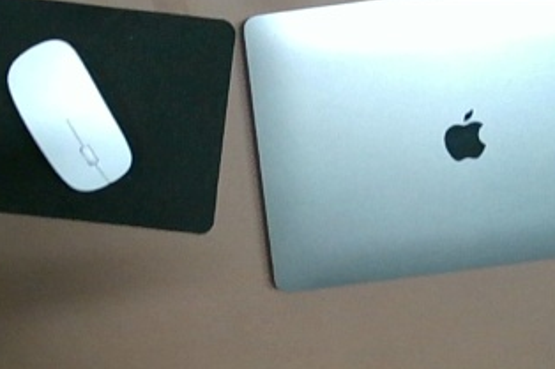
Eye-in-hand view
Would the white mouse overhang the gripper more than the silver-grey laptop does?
no
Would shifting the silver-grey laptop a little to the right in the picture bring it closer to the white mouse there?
no
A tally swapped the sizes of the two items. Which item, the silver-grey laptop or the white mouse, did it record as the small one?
the silver-grey laptop
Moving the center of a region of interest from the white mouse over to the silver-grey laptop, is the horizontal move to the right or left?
right
